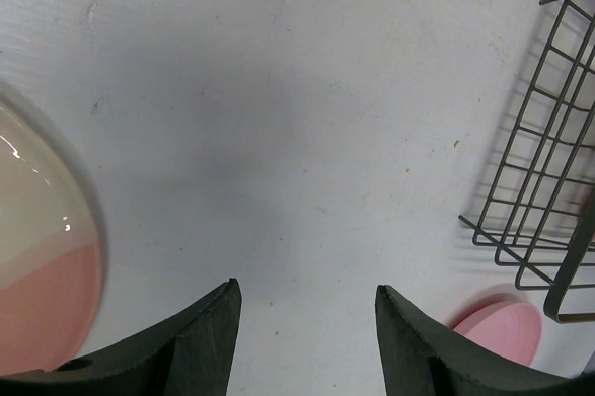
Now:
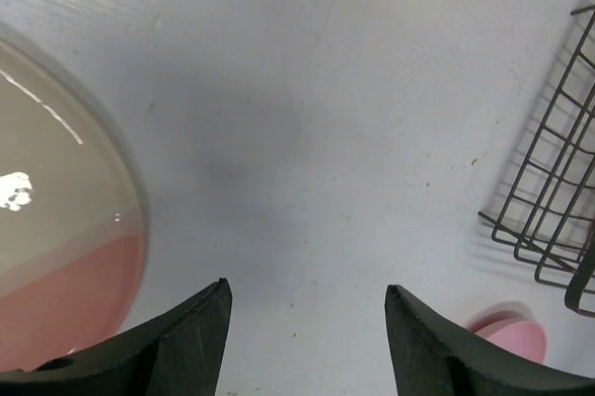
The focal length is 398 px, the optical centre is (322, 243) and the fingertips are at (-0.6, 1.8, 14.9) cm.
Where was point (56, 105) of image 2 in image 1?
out of view
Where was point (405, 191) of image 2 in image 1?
[385, 179]
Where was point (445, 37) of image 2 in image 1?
[415, 14]
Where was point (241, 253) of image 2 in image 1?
[212, 254]
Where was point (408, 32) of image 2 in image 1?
[375, 9]
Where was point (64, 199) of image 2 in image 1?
[8, 212]
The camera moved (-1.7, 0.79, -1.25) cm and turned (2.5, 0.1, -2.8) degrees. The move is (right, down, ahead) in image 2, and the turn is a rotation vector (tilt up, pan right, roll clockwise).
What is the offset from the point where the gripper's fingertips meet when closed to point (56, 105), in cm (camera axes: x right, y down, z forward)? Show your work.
In image 1: out of view, so can't triangulate
Depth by eye ≈ 17.9 cm
Right of the camera ≈ -12.2 cm
Down from the camera ≈ -6.3 cm
Offset = (right, down, depth) - fingertips = (-12.2, -6.3, 17.9) - (-0.6, 1.8, 14.9) = (-11.6, -8.1, 3.0) cm
Would the fingertips close on that exact spot? no
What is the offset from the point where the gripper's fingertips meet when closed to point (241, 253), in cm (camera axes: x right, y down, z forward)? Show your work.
In image 1: (212, 254)
Lens distortion: small
With the camera's turn undone = (212, 254) rotated by (-2.5, -0.1, 2.8) degrees = (210, 266)
Parallax in x = 210 - 241 = -31 px
Pixels from centre = 210 - 322 = -112 px
Depth = (focal length * move right - pixels from centre * move ahead) / parallax = (398 * (-1.7) - (-112) * (-1.25)) / (-31) = (-676.6 - 140) / (-31) = -816.6 / (-31) = 26.3 cm
Right of the camera = (x - centre x) * depth / focal length = (241 - 322) * 26.3 / 398 = -5.4 cm
Down from the camera = (y - centre y) * depth / focal length = (253 - 243) * 26.3 / 398 = 0.7 cm
Offset = (right, down, depth) - fingertips = (-5.4, 0.7, 26.3) - (-0.6, 1.8, 14.9) = (-4.8, -1.1, 11.4) cm
Would the fingertips close on that exact spot? no
